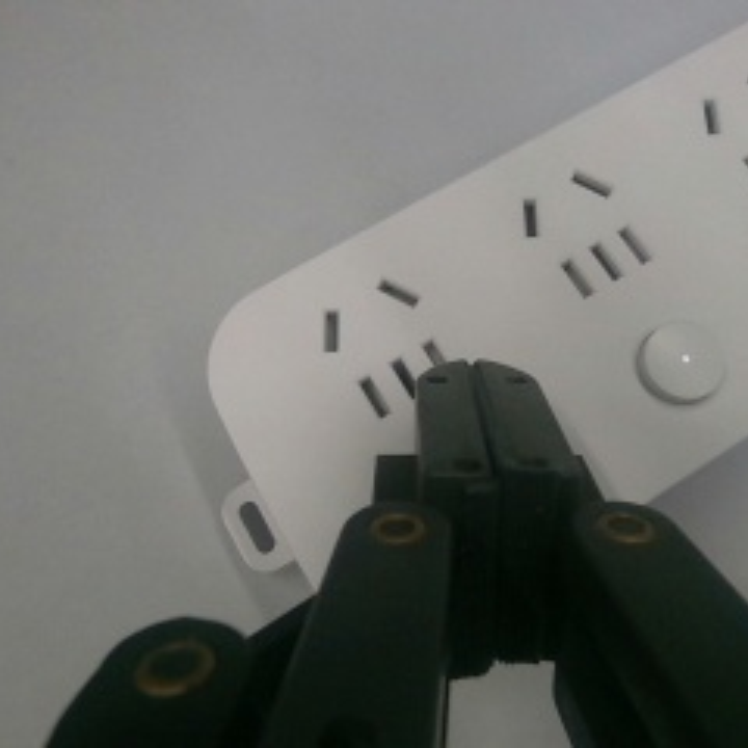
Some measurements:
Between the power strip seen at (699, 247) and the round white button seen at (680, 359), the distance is 2.3 cm.
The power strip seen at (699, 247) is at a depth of 12.3 cm.
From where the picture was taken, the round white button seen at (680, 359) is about 11.6 cm away.
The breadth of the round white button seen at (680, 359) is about 1.4 cm.
